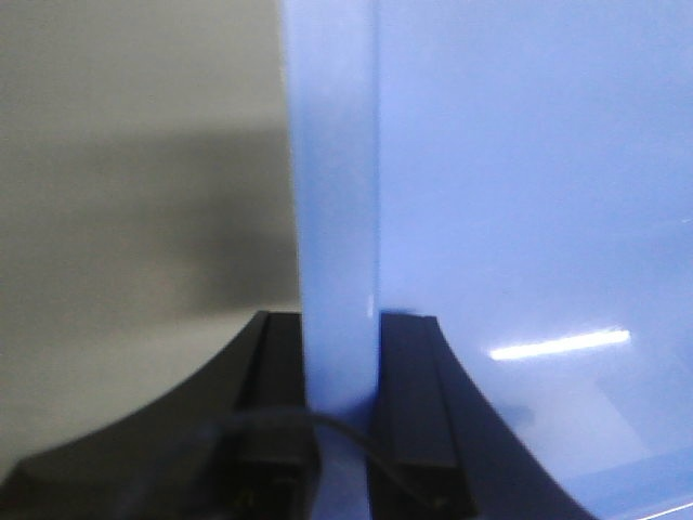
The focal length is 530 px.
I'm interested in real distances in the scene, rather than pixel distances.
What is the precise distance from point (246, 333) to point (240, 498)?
34mm

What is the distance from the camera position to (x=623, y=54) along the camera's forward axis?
4.88 inches

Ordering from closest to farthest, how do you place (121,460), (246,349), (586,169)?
(121,460)
(246,349)
(586,169)

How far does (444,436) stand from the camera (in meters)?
0.073

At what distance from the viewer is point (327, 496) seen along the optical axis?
0.093m

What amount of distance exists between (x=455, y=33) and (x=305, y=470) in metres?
0.093

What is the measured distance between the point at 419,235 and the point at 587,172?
45 millimetres

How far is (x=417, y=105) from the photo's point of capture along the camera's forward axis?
116mm

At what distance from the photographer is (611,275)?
0.148m

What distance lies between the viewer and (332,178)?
0.072 m

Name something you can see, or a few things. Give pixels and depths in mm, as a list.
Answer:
- blue tray (520, 217): 134 mm

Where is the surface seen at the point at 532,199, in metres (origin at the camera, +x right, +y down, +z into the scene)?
(0.049, -0.009, 0.133)

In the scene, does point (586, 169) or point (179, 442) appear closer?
point (179, 442)

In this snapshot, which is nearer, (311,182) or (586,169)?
(311,182)

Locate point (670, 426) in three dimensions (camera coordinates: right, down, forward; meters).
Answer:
(0.124, 0.070, 0.198)

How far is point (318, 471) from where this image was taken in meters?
0.088

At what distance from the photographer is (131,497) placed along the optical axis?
0.055 m

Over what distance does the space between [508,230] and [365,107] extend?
0.078 metres
